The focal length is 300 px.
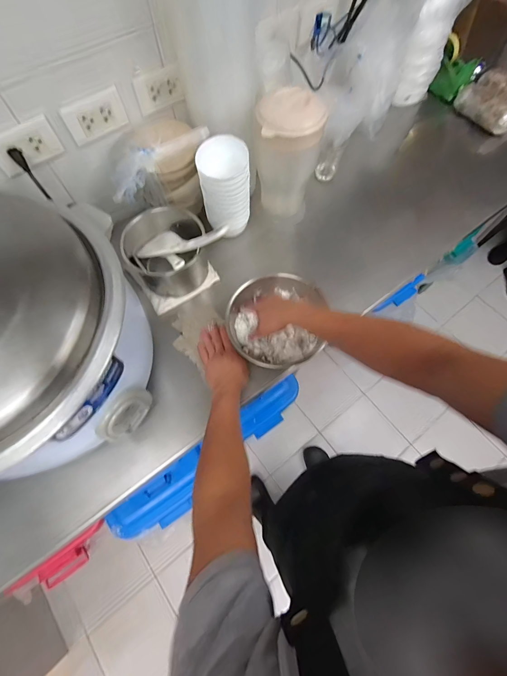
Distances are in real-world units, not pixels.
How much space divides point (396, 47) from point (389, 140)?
0.926ft

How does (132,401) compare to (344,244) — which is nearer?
(132,401)

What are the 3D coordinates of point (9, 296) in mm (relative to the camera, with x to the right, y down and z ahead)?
(-299, -51, 365)

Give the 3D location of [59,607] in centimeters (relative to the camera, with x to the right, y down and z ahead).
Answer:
(-73.9, 102.6, 113.2)

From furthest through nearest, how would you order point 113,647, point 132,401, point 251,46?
point 113,647, point 251,46, point 132,401

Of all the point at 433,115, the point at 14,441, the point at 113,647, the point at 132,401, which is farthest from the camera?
the point at 113,647

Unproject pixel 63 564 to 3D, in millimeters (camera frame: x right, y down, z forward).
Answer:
(-486, 577, 760)

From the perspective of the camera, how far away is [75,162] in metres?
0.623

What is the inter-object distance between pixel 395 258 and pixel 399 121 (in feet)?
1.623

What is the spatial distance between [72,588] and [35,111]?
1.553 m

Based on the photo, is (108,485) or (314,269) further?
(314,269)

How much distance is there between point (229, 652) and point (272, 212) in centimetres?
79.3

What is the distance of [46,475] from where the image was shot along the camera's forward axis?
1.944ft

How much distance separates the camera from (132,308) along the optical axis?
1.914 feet

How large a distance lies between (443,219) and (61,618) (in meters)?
2.053

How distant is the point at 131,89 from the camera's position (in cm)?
59.3

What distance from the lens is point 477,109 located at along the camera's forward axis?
34.08 inches

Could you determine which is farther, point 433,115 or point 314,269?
point 314,269

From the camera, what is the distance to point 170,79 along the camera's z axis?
0.616 m

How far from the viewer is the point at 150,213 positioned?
24.37 inches

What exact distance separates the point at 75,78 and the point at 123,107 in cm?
9.0

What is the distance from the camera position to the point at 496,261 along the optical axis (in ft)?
5.640

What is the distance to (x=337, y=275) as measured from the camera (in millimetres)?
1477
